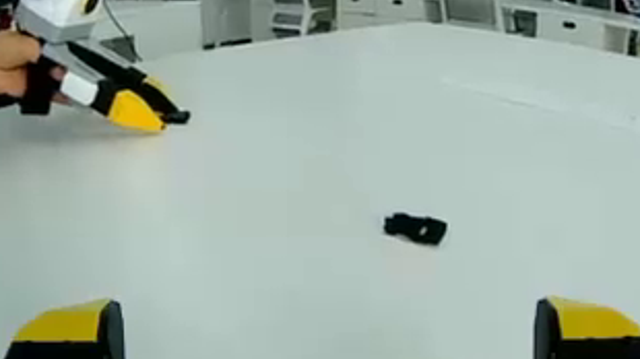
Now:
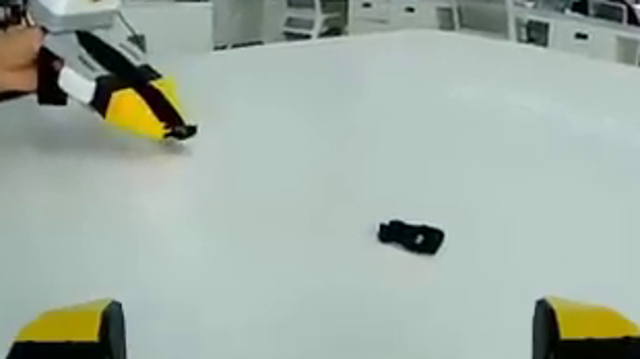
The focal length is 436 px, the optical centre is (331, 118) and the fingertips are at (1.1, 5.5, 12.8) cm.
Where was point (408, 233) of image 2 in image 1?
[413, 224]
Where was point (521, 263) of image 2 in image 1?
[519, 253]
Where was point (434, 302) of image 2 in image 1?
[435, 295]
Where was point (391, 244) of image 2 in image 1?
[395, 236]
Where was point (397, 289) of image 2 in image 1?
[397, 283]
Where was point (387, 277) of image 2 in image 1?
[387, 271]
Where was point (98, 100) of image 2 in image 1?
[99, 101]
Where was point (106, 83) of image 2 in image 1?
[105, 86]
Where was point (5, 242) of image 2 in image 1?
[16, 245]
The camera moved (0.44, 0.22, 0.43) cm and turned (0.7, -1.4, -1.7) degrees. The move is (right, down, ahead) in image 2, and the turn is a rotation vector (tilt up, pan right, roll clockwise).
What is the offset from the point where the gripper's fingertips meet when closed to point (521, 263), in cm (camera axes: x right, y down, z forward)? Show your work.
Same point in image 1: (519, 253)
Lens distortion: too large to triangulate
Estimated depth ~ 19.3 cm
Right of the camera ~ 9.4 cm
Down from the camera ~ 7.2 cm
From the fingertips = (right, down, depth) - fingertips = (9.4, 7.2, 19.3) - (1.1, 5.5, 12.8) = (8.3, 1.7, 6.5) cm
If I closed now, would that point be between the fingertips? no
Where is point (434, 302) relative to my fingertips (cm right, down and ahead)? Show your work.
Same point in image 1: (435, 295)
Lens distortion: too large to triangulate
Estimated depth ~ 17.1 cm
Right of the camera ~ 4.4 cm
Down from the camera ~ 7.9 cm
From the fingertips = (right, down, depth) - fingertips = (4.4, 7.9, 17.1) - (1.1, 5.5, 12.8) = (3.3, 2.4, 4.3) cm
If I closed now, would that point be between the fingertips? no
